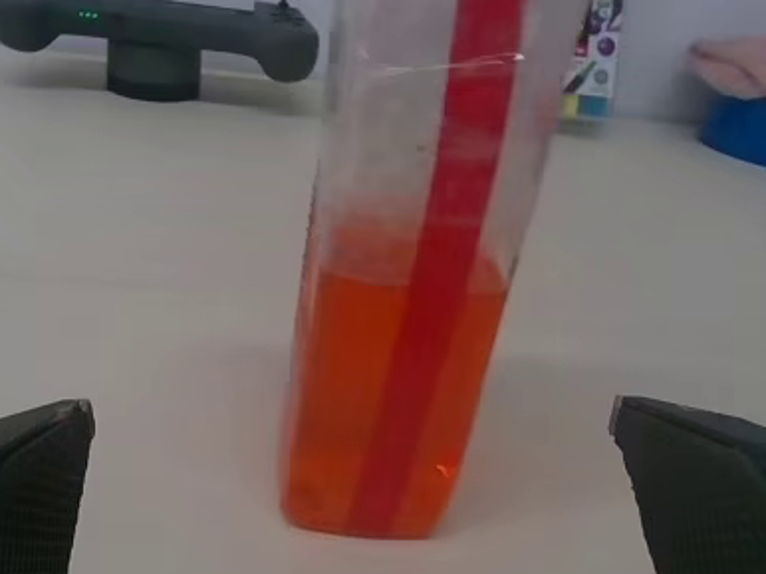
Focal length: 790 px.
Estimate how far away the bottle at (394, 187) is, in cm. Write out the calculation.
Real size ≈ 4.3 cm
Edge pixels: (315, 171), (531, 215)
Size in the image = √((531 − 315)² + (215 − 171)²) = 220 px
Distance = focal length × real size ÷ size in the image = 790 × 4.3 ÷ 220 = 15.4 cm
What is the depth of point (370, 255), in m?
0.156
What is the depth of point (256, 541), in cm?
18.8
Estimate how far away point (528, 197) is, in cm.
15.1
